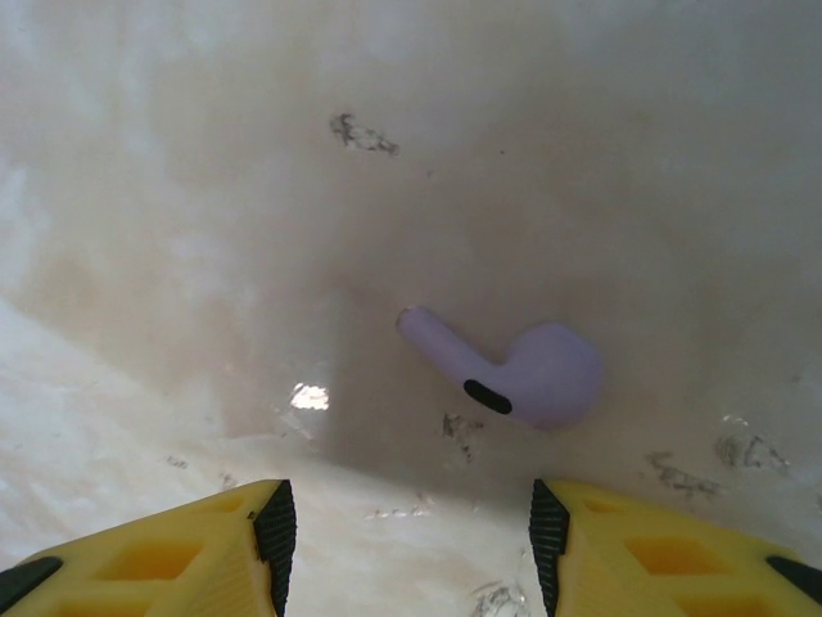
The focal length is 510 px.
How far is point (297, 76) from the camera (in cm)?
8.3
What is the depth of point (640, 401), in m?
0.08
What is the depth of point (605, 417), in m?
0.08
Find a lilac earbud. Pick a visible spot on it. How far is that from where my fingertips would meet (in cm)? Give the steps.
Where the fingertips would meet: pixel (414, 504), depth ≈ 9.3 cm
Lilac earbud: pixel (549, 378), depth ≈ 8.5 cm
Ahead = object depth - fingertip depth = 8.5 - 9.3 = -0.8 cm
Right of the fingertips ≈ 2.2 cm
Down from the fingertips ≈ -2.5 cm
Straight-line distance = √(ahead² + right² + down²) = √((-0.8)² + 2.2² + (-2.5)²) = 3.4 cm
